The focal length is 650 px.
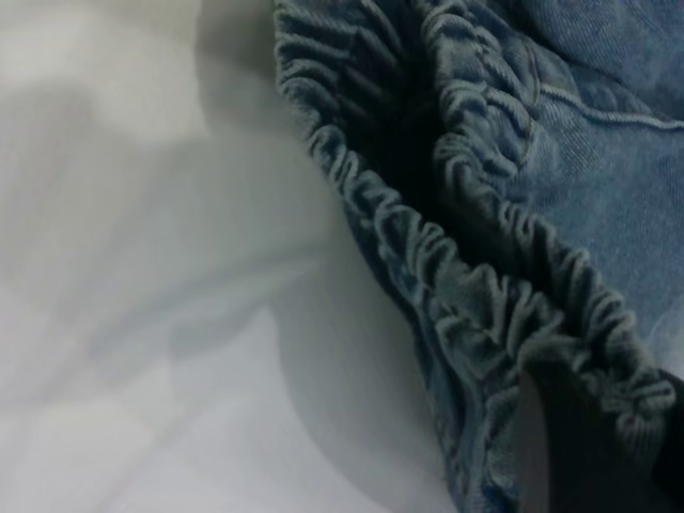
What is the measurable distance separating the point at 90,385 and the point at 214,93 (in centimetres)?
9.3

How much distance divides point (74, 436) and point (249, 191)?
90 millimetres

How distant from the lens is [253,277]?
0.215m

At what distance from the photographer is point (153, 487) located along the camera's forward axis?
214 millimetres

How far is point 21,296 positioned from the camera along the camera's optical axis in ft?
0.576

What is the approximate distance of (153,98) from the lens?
0.179 m

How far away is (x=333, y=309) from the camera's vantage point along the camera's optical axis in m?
0.237

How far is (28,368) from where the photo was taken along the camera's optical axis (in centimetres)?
18.2

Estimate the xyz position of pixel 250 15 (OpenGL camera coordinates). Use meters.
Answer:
(-0.028, 0.071, -0.187)

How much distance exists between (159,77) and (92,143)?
0.025 m

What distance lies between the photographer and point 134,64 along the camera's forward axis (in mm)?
173

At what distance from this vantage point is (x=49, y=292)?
179 mm

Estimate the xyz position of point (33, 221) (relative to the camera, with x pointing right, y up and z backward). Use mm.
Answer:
(-82, 11, -171)

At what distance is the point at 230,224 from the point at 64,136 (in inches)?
2.13

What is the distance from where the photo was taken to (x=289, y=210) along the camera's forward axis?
0.704 ft

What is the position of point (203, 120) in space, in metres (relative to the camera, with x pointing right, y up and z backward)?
(-0.042, 0.041, -0.189)

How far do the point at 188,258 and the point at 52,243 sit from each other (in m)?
0.038

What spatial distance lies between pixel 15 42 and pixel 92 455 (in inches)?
4.70
